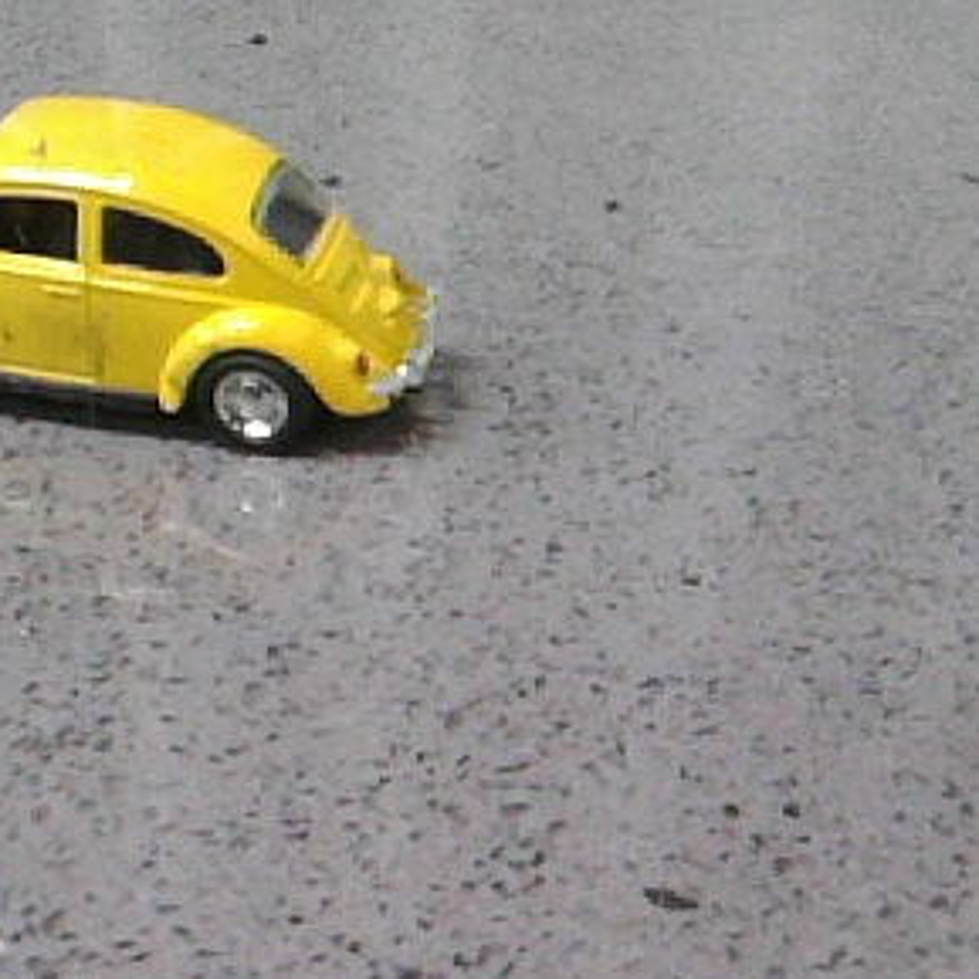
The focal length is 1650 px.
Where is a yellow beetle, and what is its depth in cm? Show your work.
Position in the image: (89, 269)
Opposite edges: (74, 387), (113, 98)
Span in the image = sqrt((113 - 74)^2 + (387 - 98)^2) = 292 px
Real span ≈ 4.7 cm
Distance from the camera = focal length * real span / span in the image = 1650 * 4.7 / 292 = 26.6 cm
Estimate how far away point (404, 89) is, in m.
0.402
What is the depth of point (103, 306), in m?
0.252
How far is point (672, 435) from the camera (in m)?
0.277
